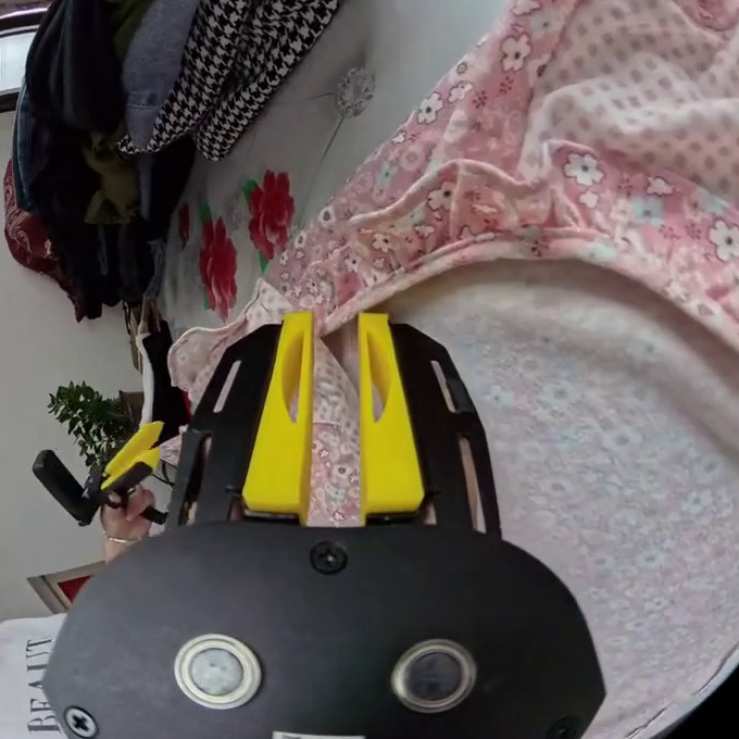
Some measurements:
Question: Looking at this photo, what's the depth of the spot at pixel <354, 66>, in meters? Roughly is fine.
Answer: 0.10 meters.

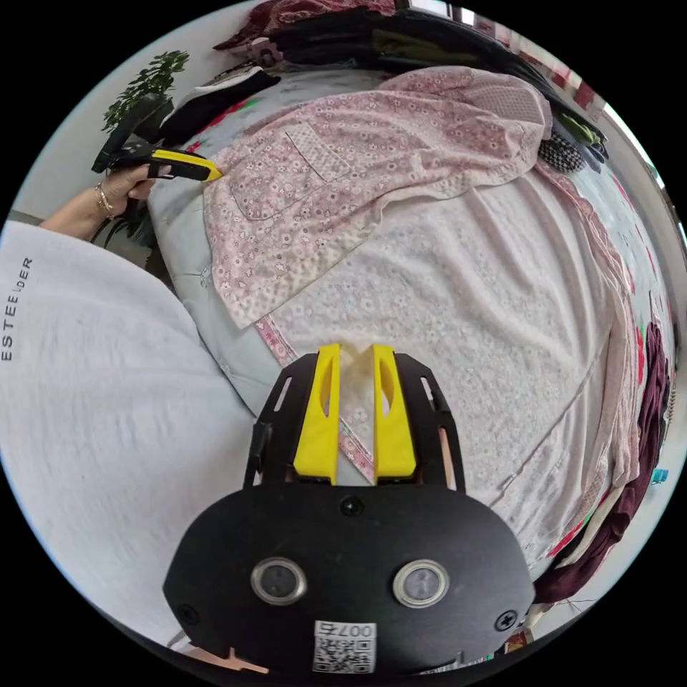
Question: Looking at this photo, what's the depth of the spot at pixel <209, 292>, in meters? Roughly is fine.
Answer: 0.15 meters.

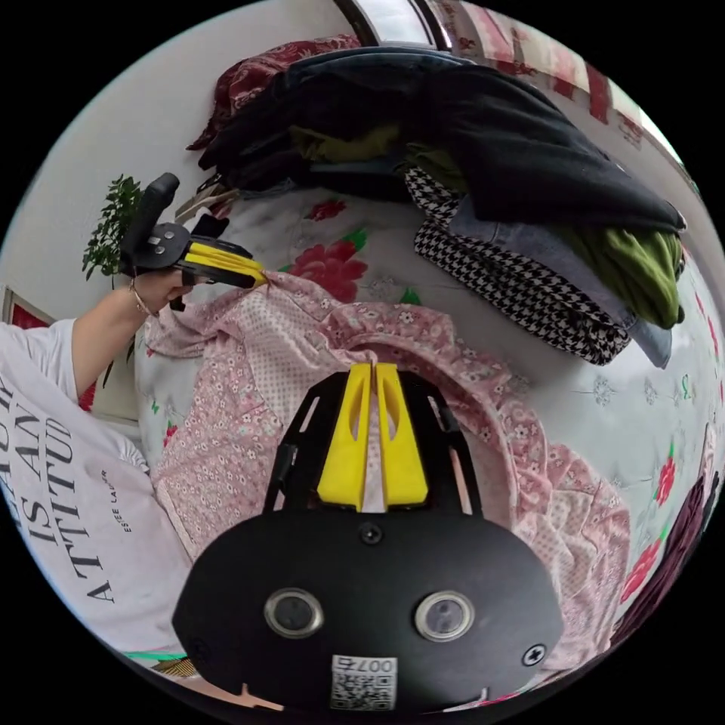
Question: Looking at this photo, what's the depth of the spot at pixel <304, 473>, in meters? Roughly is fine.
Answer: 0.07 meters.

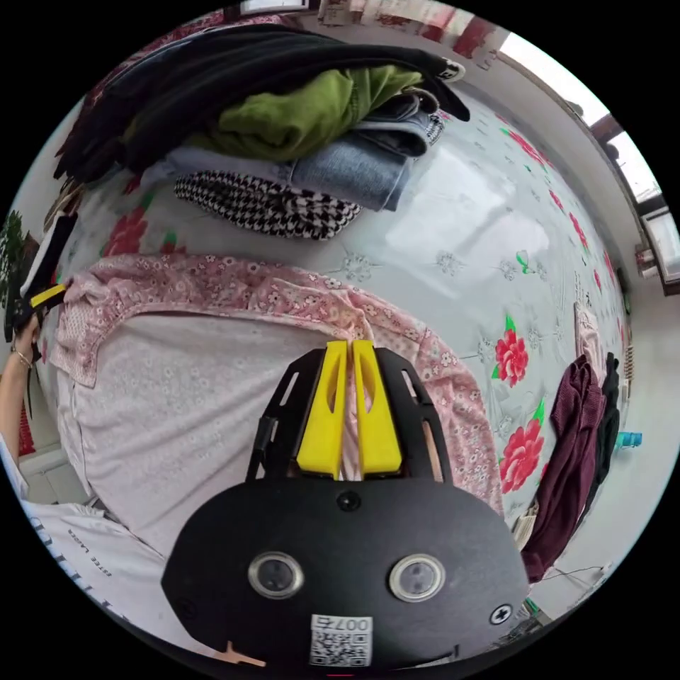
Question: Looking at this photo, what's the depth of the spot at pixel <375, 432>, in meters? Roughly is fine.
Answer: 0.07 meters.

